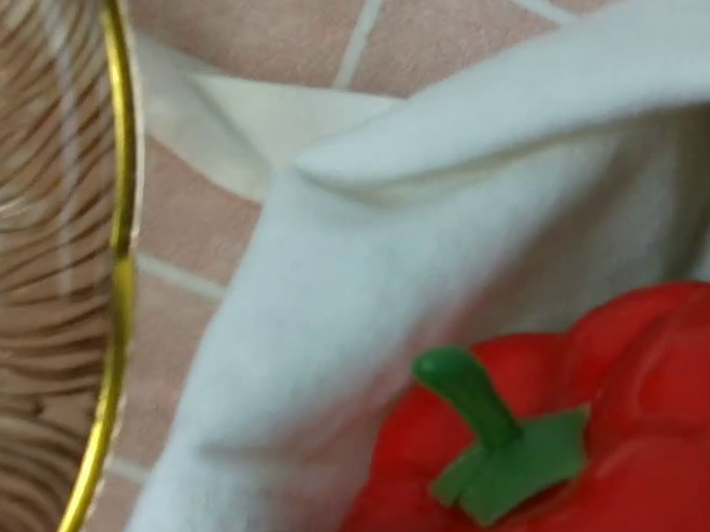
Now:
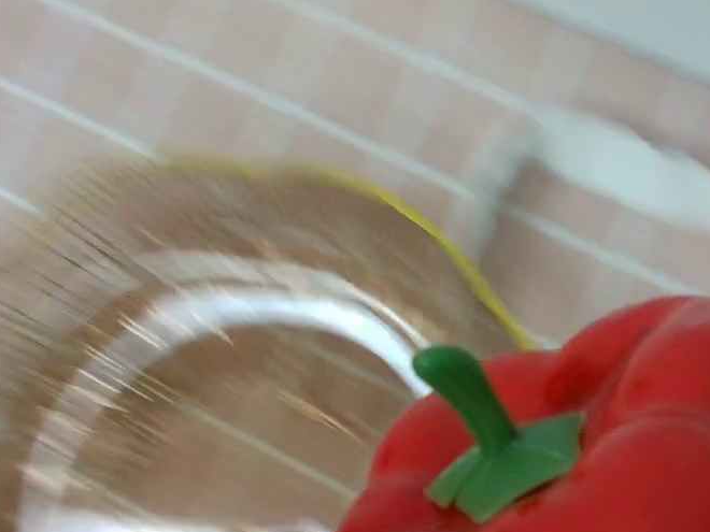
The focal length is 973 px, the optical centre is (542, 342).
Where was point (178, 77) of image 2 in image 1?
out of view
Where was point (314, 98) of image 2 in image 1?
out of view
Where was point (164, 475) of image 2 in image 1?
out of view
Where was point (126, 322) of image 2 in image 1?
out of view
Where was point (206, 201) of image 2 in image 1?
out of view
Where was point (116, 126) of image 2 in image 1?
out of view
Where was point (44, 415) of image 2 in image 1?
out of view
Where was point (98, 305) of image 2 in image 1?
out of view
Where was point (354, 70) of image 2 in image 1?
out of view
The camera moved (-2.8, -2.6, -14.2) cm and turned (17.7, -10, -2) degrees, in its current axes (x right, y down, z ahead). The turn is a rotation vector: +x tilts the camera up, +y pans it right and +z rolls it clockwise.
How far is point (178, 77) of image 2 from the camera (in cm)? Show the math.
Match in image 1: out of view, so can't triangulate
Depth: about 36.0 cm
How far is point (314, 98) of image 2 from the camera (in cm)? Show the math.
Match in image 1: out of view, so can't triangulate
Depth: about 35.7 cm
